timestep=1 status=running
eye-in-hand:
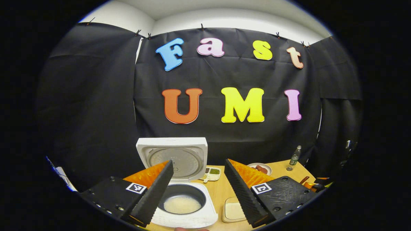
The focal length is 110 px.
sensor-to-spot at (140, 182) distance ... 7.3 cm.
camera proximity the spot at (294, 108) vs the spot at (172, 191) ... The spot at (172, 191).
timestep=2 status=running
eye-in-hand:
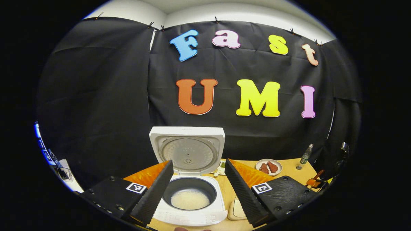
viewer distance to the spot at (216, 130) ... 32.2 cm.
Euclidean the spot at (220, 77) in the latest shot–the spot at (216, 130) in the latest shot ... 58.0 cm.
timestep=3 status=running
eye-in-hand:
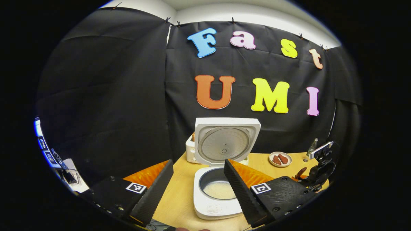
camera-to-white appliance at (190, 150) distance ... 58.5 cm.
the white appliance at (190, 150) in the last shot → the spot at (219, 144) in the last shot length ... 26.4 cm.
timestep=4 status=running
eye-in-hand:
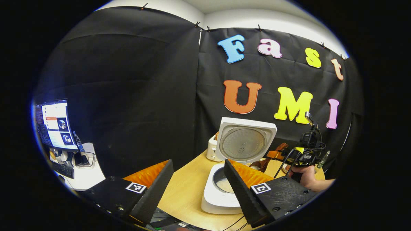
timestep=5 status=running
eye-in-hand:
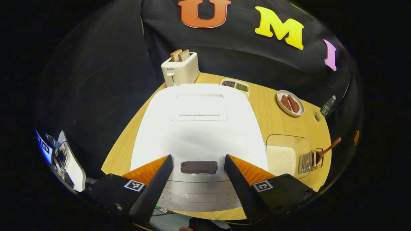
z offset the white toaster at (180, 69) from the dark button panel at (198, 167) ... 24.2 cm.
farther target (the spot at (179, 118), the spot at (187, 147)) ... The spot at (179, 118).
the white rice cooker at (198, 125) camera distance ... 17.7 cm.
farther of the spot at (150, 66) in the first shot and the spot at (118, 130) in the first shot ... The spot at (150, 66) in the first shot.
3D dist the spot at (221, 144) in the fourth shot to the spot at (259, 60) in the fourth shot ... 84.5 cm.
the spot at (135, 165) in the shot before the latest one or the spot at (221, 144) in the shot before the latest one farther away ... The spot at (135, 165) in the shot before the latest one.
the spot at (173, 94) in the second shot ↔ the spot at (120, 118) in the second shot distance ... 45.9 cm.
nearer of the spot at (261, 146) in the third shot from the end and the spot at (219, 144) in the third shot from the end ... The spot at (219, 144) in the third shot from the end.
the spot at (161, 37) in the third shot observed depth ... 67.5 cm.
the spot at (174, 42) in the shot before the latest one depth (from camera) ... 68.7 cm.
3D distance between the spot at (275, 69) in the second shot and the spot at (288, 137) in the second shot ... 61.6 cm.
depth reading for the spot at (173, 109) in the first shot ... 82.5 cm.
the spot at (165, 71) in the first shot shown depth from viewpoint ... 81.1 cm.
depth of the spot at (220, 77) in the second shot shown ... 76.3 cm.
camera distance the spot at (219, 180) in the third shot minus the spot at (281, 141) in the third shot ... -35.6 cm.
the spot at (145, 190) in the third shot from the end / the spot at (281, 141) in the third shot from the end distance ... 101.9 cm.
